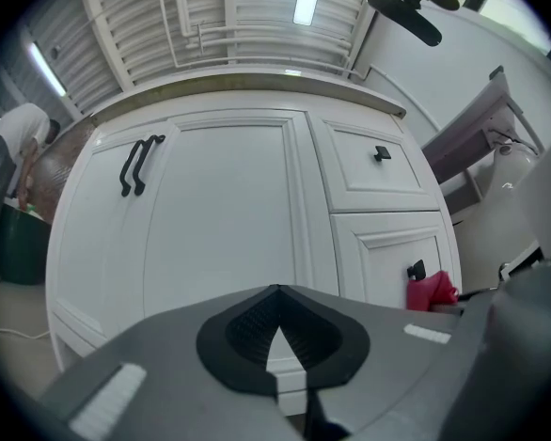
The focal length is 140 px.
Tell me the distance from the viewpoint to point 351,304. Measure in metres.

About 0.070 metres

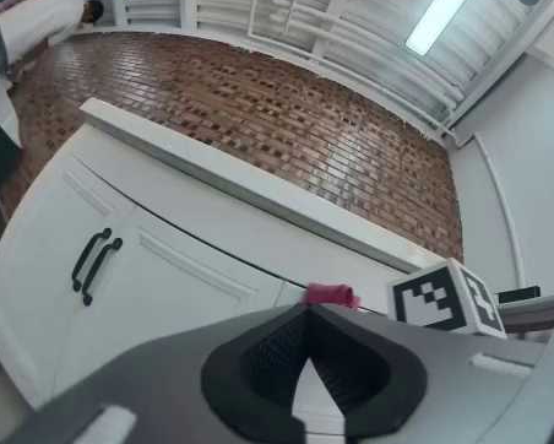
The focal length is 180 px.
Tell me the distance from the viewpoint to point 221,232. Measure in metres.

About 0.295 metres

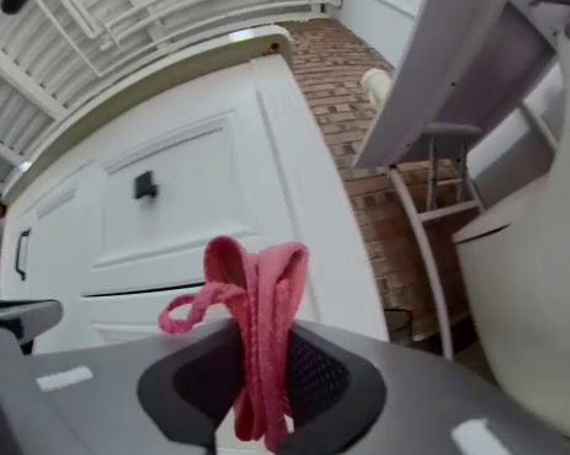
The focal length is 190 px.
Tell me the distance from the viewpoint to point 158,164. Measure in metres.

About 0.196 metres

